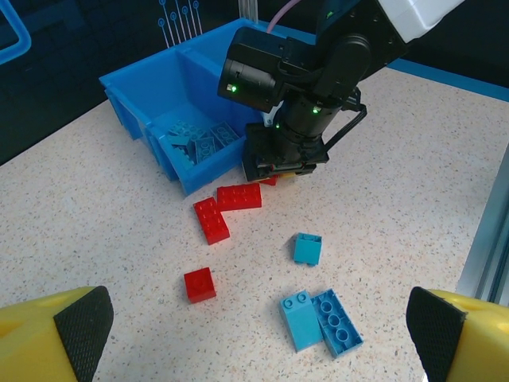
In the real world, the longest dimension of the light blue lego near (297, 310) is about 0.056 m.
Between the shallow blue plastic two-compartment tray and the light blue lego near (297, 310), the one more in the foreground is the light blue lego.
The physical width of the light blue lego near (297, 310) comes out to 0.033 m.
